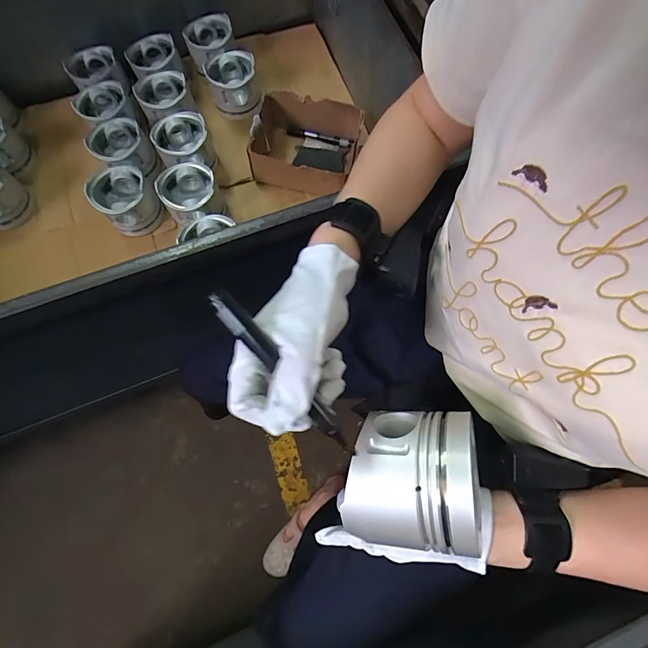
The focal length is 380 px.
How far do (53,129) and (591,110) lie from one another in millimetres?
1047

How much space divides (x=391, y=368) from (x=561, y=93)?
1.147ft

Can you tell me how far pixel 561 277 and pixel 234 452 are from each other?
3.055ft

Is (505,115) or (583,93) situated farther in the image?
(505,115)

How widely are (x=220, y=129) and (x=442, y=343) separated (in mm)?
721

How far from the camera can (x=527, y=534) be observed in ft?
1.037

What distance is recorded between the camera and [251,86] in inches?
31.67

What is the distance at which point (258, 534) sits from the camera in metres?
0.960

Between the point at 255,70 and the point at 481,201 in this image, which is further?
the point at 255,70

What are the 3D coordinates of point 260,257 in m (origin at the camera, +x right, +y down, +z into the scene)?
(-0.084, -0.088, 0.504)

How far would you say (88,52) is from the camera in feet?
2.587

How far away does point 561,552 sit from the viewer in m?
0.311

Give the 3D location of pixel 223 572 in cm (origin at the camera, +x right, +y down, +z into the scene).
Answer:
(-24.7, 61.1, 94.4)

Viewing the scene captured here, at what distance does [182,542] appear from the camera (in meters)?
0.969

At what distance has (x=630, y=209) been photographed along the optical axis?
0.189 metres

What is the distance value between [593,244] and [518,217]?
4.2 cm

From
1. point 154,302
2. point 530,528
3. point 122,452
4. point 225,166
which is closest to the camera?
point 530,528

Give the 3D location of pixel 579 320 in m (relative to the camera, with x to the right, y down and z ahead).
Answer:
(0.149, -0.002, 0.223)

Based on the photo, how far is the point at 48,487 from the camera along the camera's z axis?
38.52 inches

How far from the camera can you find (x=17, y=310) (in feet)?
1.390

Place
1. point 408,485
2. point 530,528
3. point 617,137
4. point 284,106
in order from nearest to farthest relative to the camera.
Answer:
point 617,137 < point 408,485 < point 530,528 < point 284,106

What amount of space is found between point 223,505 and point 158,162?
82.8 centimetres

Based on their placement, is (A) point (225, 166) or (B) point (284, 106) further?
(A) point (225, 166)
